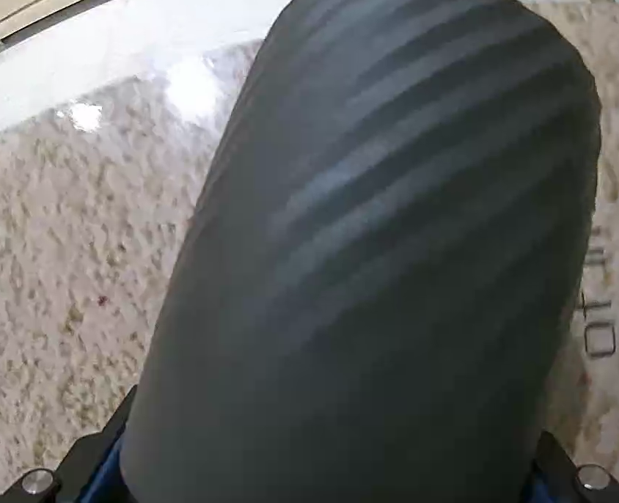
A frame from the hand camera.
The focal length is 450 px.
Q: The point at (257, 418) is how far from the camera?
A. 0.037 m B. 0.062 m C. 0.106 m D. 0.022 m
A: B
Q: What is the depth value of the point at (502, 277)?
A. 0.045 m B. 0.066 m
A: B
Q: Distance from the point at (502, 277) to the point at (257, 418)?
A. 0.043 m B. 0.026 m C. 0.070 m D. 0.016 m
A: A
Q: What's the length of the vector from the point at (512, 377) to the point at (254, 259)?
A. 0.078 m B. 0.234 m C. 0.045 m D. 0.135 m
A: C
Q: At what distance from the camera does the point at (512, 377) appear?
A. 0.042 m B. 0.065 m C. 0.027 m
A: B
